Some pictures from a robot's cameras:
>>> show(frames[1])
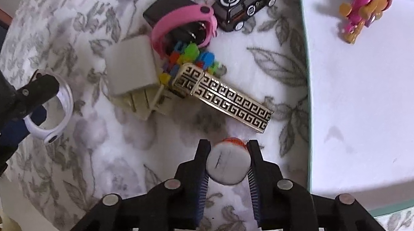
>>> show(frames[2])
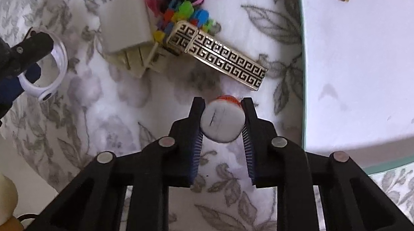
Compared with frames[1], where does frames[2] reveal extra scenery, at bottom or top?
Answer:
bottom
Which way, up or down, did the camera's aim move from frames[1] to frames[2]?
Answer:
down
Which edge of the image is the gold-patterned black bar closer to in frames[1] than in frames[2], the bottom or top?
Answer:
bottom
